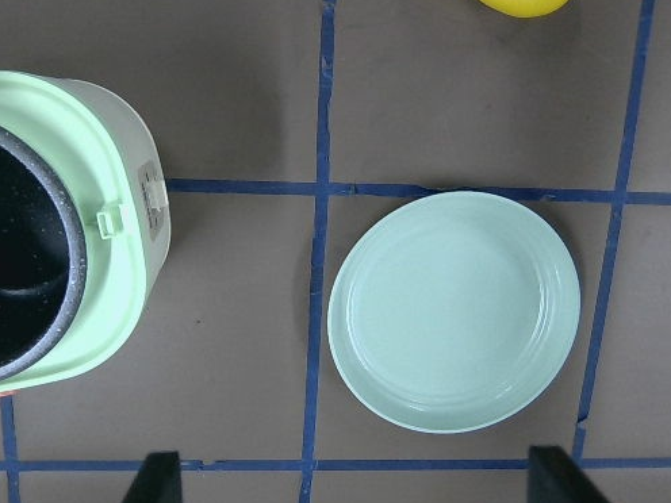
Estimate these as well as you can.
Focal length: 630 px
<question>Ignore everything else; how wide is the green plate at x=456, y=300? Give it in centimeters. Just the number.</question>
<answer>20.4</answer>
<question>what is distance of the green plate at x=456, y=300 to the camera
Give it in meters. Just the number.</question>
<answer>0.505</answer>
